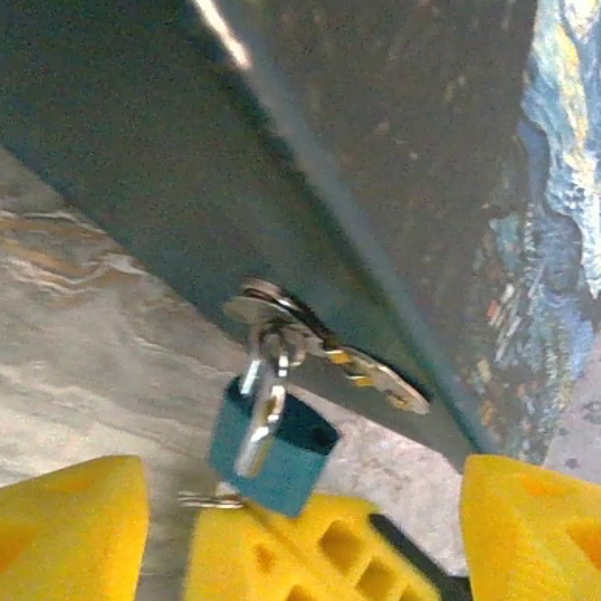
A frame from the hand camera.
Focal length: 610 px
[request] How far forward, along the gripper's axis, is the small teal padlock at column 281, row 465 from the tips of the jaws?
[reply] 0.9 inches
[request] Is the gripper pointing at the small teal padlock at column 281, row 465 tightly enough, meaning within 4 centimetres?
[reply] yes
